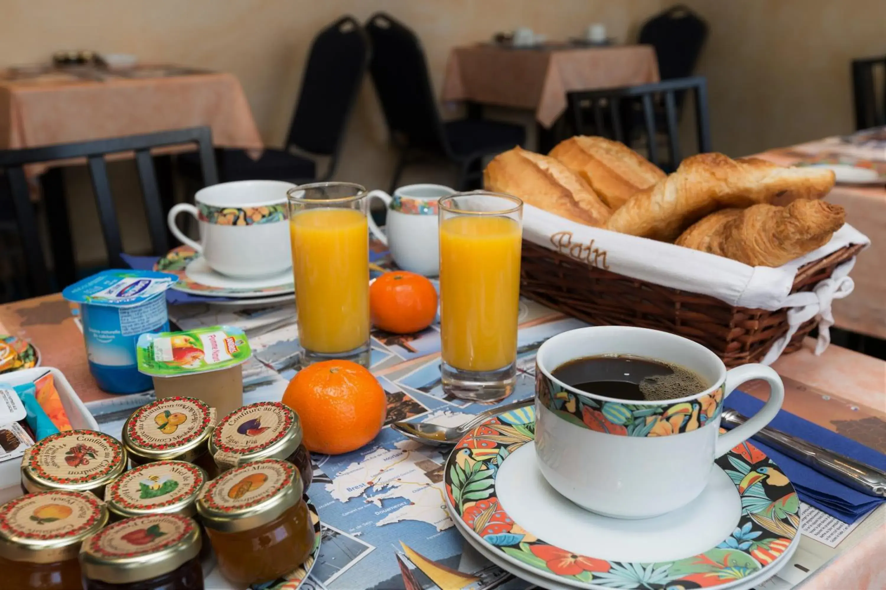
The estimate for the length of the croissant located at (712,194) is 17.1 centimetres.
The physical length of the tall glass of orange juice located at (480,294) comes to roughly 13.5 centimetres.
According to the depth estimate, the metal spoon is 67.5 centimetres from the camera.
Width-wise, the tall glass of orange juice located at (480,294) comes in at 5.0 centimetres.
